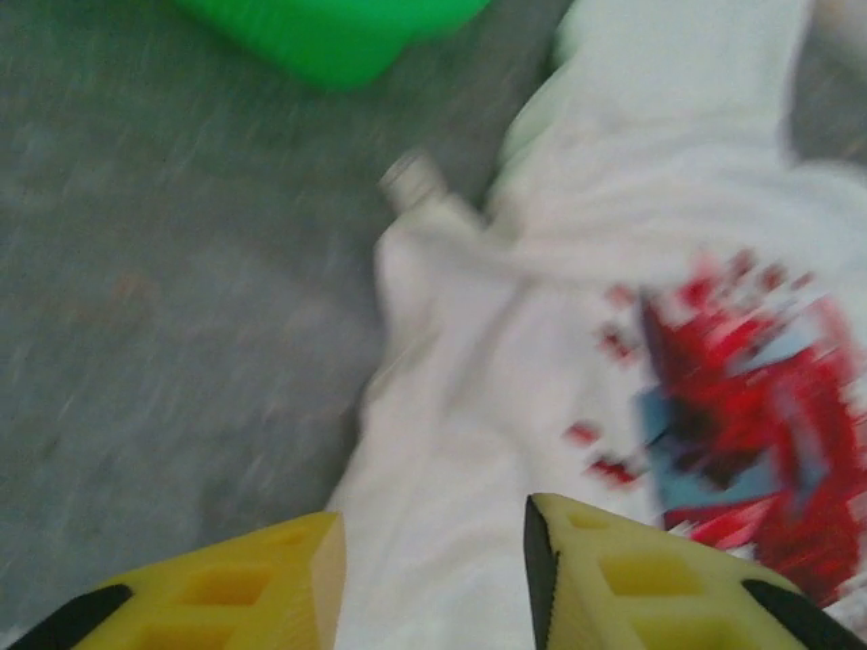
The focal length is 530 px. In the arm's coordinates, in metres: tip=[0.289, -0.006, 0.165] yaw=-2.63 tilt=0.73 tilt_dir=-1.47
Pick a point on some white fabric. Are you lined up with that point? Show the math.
White fabric: at (648, 159)
Going straight down, the gripper lands at: (320, 473)
Offset right in the image: about 0.198 m
Offset up in the image: about 0.185 m
Image right, in the arm's axes = (cos(yaw), sin(yaw)) = (cos(-2.63), sin(-2.63)) = (-0.872, -0.490)
Image up, in the arm's axes = (-sin(yaw), cos(yaw)) = (0.490, -0.872)
Move = offset right * image right + offset up * image up = 0.198 * (-0.872, -0.490) + 0.185 * (0.490, -0.872) = (-0.082, -0.258) m
Target = tip + move = (0.289, -0.006) + (-0.082, -0.258) = (0.207, -0.264) m
Length of the move = sqrt((-0.082)^2 + (-0.258)^2) = 0.271 m
Lined up (within 0.02 m)? 0.271 >= 0.02, so no
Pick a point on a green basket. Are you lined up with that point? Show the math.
Green basket: at (339, 44)
Going straight down, the gripper lands at: (320, 473)
Offset right in the image: about -0.004 m
Offset up in the image: about 0.179 m
Image right, in the arm's axes = (cos(yaw), sin(yaw)) = (cos(-2.63), sin(-2.63)) = (-0.872, -0.490)
Image up, in the arm's axes = (-sin(yaw), cos(yaw)) = (0.490, -0.872)
Move = offset right * image right + offset up * image up = -0.004 * (-0.872, -0.490) + 0.179 * (0.490, -0.872) = (0.091, -0.154) m
Target = tip + move = (0.289, -0.006) + (0.091, -0.154) = (0.380, -0.160) m
Length of the move = sqrt(0.091^2 + (-0.154)^2) = 0.179 m
Lined up (within 0.02 m)? 0.179 >= 0.02, so no
